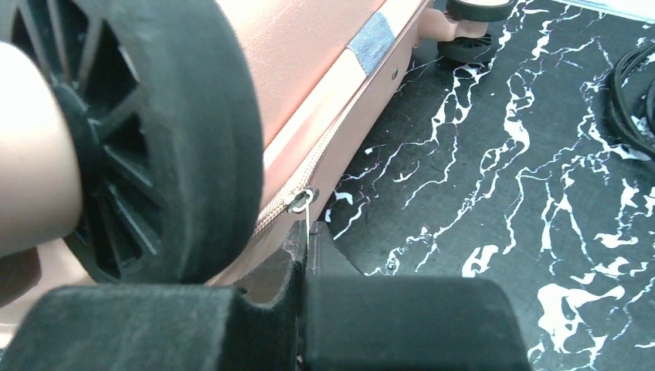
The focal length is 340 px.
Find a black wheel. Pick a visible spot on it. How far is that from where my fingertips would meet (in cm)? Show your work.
Where the fingertips would meet: pixel (310, 228), depth ≈ 14.9 cm
Black wheel: pixel (465, 50), depth ≈ 29.6 cm
Forward = object depth − fingertip depth = 29.6 − 14.9 = 14.7 cm
Right of the fingertips ≈ 13.0 cm
Down from the fingertips ≈ -14.0 cm
Distance = √(forward² + right² + down²) = √(14.7² + 13.0² + (-14.0)²) = 24.1 cm
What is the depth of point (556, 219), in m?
0.234
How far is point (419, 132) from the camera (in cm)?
28.9
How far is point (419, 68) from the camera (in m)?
0.326
